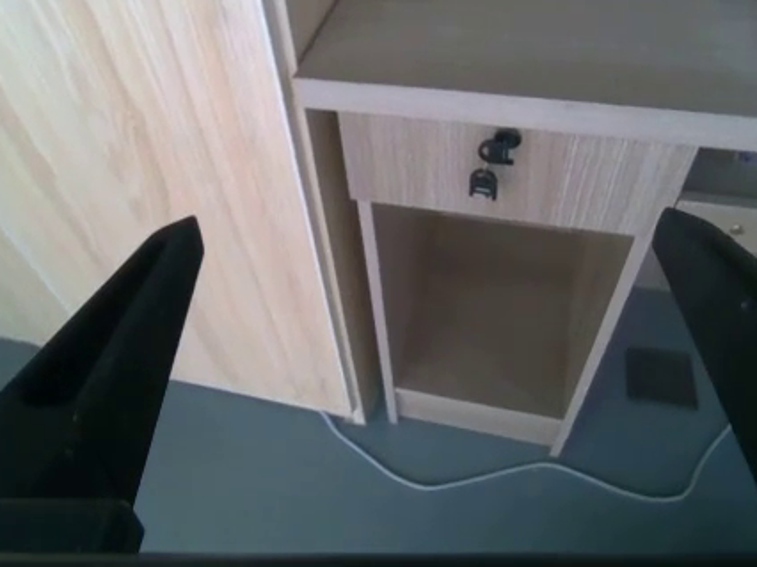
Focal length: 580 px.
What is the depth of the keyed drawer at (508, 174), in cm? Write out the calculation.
True span ≈ 27.4 cm
Edges: (345, 158), (677, 192)
Apparent span = √((677 - 345)² + (192 - 158)²) = 334 px
Distance = focal length × true span / apparent span = 580 × 27.4 / 334 = 47.6 cm
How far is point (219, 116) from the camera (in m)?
0.50
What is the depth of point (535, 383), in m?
0.86
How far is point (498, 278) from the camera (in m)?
0.96
